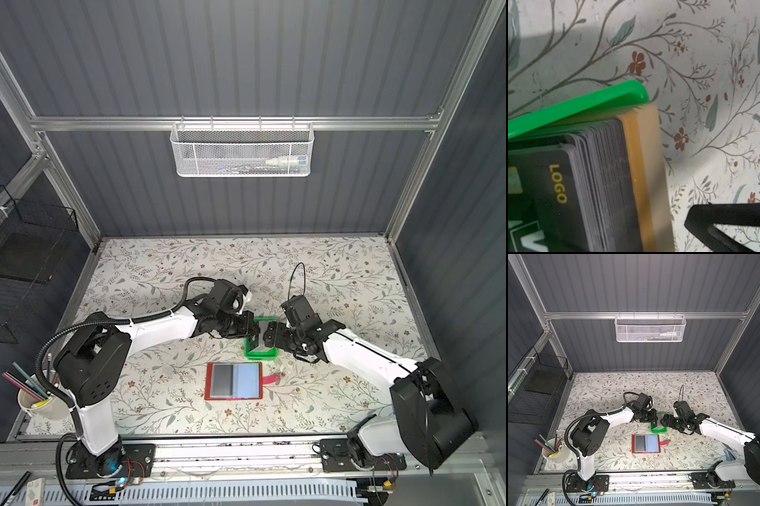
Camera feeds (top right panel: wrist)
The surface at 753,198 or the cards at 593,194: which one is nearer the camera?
the cards at 593,194

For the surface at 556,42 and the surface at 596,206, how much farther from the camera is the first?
3.0 cm

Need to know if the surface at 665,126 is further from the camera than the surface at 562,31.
yep

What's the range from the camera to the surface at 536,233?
10.3 cm

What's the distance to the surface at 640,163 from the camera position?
12.2 cm

